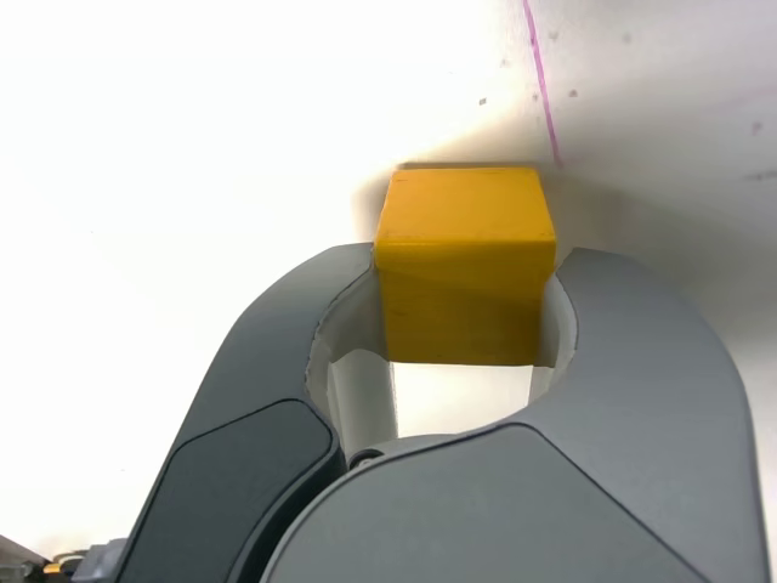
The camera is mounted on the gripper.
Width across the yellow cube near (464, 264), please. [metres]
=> 0.038m
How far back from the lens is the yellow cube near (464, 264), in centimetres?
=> 10.1cm
